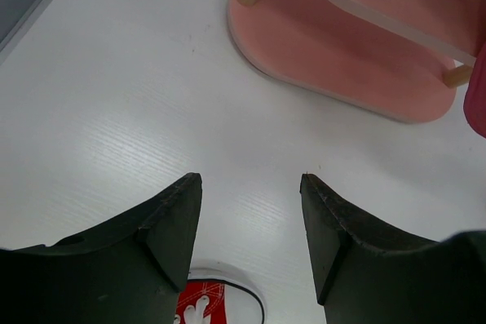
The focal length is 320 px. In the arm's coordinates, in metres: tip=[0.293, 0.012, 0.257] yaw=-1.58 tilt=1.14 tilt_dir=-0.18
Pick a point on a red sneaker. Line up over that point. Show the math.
Red sneaker: at (218, 304)
Going straight down, the gripper lands at: (185, 201)
Offset right in the image ≈ 0.034 m
Offset up in the image ≈ -0.108 m
Image right, in the arm's axes = (cos(yaw), sin(yaw)) = (cos(-1.58), sin(-1.58)) = (-0.009, -1.000)
Image up, in the arm's axes = (-sin(yaw), cos(yaw)) = (1.000, -0.009)
Move = offset right * image right + offset up * image up = 0.034 * (-0.009, -1.000) + (-0.108) * (1.000, -0.009) = (-0.108, -0.033) m
New position = tip + move = (0.293, 0.012) + (-0.108, -0.033) = (0.185, -0.021) m
Distance to move = sqrt((-0.108)^2 + (-0.033)^2) = 0.113 m
Lined up before moving (within 0.02 m)? 0.113 >= 0.02, so no
